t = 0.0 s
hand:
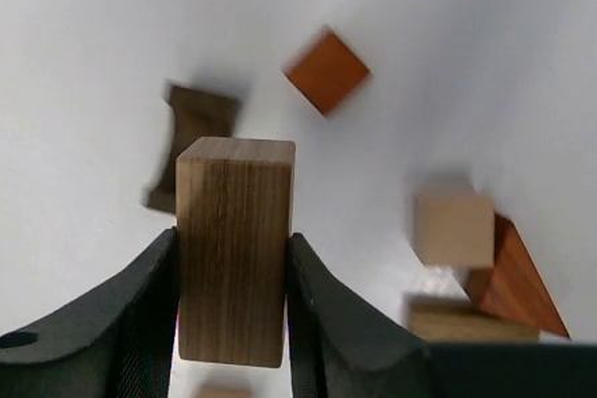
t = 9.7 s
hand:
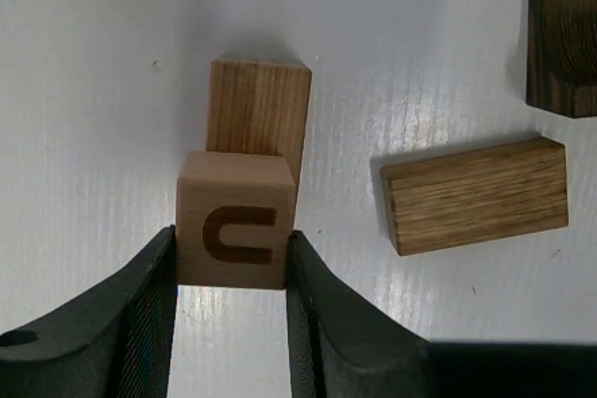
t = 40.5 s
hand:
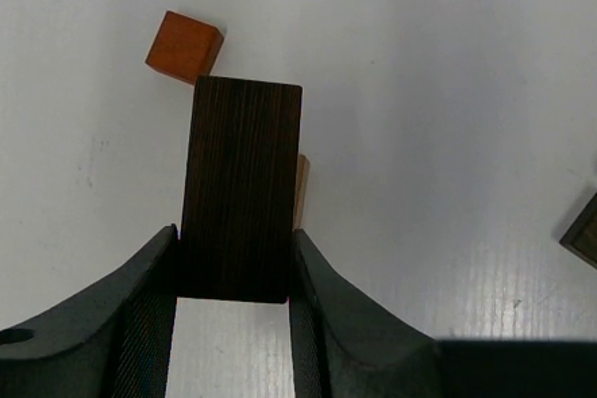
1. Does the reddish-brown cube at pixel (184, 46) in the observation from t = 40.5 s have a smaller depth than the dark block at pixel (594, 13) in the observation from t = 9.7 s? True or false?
False
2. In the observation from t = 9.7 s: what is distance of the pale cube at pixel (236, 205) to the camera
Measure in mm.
133 mm
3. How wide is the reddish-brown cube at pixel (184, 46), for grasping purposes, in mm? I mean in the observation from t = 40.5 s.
32 mm
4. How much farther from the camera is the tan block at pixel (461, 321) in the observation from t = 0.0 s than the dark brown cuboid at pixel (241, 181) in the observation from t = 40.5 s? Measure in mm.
106 mm
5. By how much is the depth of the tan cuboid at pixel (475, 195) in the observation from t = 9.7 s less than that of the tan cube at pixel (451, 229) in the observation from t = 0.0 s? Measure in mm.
57 mm
